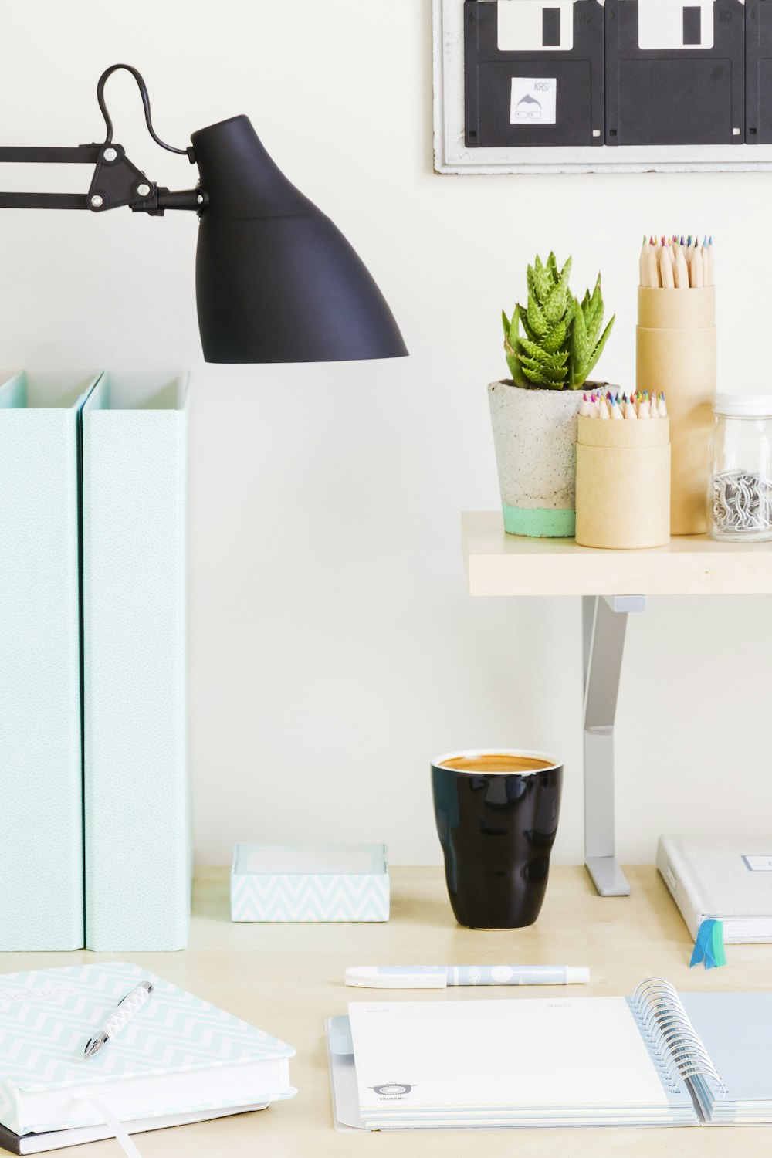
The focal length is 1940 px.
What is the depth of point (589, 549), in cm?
111.4
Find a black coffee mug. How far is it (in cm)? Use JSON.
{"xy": [496, 833], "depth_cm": 118.2}
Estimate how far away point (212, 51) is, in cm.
125.8
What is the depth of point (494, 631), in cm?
132.1
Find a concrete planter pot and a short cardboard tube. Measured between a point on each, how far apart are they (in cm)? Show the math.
Concrete planter pot: pixel (536, 458), depth ≈ 113.1 cm
Short cardboard tube: pixel (623, 483), depth ≈ 109.7 cm
Offset across the image ≈ 4.9 cm
Depth offset = 113.1 − 109.7 = 3.4 cm
Distance = √(offset across the image² + depth offset²) = √(4.9² + 3.4²) = 6.0 cm
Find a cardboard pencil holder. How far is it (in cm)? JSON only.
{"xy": [683, 391], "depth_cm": 114.3}
